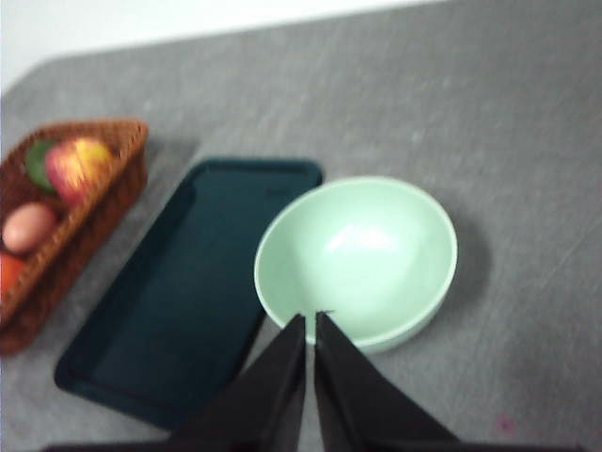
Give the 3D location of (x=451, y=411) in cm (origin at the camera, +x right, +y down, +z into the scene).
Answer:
(8.6, 11.3, 25.8)

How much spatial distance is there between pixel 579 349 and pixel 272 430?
0.257 metres

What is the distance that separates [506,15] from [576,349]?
0.409 m

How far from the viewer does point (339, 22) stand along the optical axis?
0.613 meters

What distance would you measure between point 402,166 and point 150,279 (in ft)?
0.839

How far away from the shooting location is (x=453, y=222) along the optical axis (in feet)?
1.129

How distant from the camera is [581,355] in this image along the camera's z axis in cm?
25.6

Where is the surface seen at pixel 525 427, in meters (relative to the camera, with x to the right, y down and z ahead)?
(0.122, 0.114, 0.242)

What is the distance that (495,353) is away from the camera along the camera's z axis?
272 mm

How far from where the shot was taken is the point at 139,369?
0.336 meters

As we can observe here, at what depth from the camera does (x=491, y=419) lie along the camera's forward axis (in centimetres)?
25.0

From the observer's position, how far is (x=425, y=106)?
0.440m

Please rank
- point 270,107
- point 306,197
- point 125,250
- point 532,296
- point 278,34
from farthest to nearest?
point 278,34
point 270,107
point 125,250
point 306,197
point 532,296

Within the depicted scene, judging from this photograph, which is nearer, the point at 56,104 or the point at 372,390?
the point at 372,390

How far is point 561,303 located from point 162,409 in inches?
11.13

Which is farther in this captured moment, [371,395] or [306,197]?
[306,197]

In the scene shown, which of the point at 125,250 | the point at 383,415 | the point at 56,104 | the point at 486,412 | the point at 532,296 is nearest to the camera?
the point at 383,415

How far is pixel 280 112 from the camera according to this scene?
20.11 inches

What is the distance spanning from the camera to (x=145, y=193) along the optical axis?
0.486 meters

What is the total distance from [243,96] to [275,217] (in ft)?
0.767

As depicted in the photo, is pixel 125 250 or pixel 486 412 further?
pixel 125 250

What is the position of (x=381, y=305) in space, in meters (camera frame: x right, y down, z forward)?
(0.054, 0.060, 0.318)

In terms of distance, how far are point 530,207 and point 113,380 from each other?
0.352 meters
